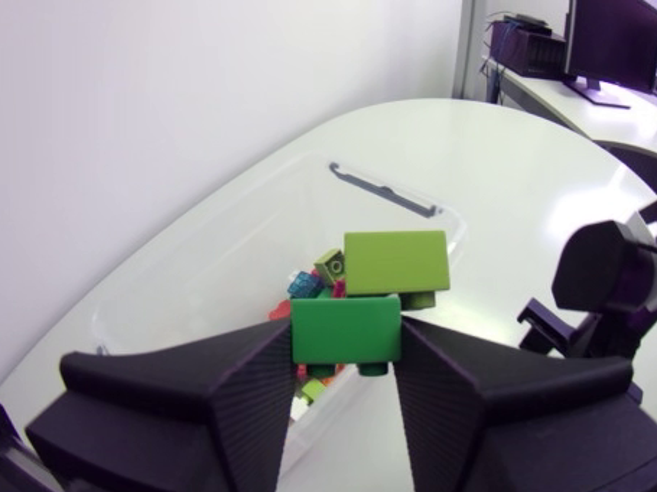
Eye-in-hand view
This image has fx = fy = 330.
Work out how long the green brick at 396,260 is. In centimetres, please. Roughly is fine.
3 centimetres.
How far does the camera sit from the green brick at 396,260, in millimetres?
94 millimetres.
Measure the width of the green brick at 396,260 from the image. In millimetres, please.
17 millimetres.
